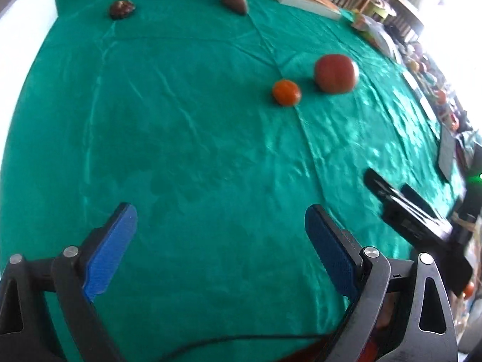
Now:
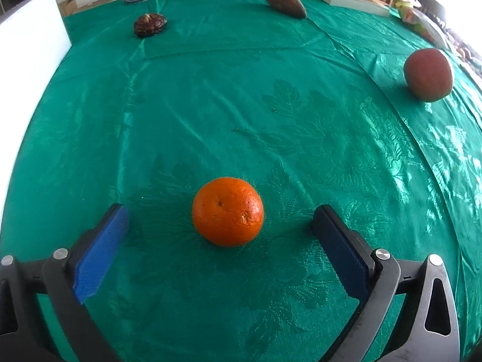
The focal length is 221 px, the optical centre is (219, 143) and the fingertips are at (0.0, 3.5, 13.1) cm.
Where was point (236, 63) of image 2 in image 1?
[175, 48]
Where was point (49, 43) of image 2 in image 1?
[42, 16]
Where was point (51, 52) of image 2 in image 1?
[43, 23]
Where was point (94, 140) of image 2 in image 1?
[73, 105]
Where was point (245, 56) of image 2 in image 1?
[183, 44]
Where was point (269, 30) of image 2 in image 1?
[208, 23]
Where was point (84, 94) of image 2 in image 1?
[68, 59]
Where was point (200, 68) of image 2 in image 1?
[149, 50]
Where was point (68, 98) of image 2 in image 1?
[55, 62]
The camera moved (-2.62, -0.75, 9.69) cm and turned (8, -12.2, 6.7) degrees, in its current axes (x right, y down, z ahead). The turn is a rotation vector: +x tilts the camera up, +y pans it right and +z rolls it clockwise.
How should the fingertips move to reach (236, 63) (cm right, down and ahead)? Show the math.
Match in image 1: (175, 48)
Lens distortion: too large to triangulate
Estimated depth ≈ 19.4 cm
Right of the camera ≈ 1.5 cm
Down from the camera ≈ -7.4 cm
Offset = (right, down, depth) − fingertips = (1.5, -7.4, 19.4) − (0.0, 3.5, 13.1) = (1.5, -10.9, 6.3) cm
Is that point where the fingertips would close? no
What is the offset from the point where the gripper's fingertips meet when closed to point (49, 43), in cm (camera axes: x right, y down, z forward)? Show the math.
Match in image 1: (42, 16)
Lens distortion: too large to triangulate
Estimated depth ≈ 18.9 cm
Right of the camera ≈ -20.8 cm
Down from the camera ≈ -12.3 cm
Offset = (right, down, depth) − fingertips = (-20.8, -12.3, 18.9) − (0.0, 3.5, 13.1) = (-20.8, -15.8, 5.8) cm
Is that point where the fingertips would close? no
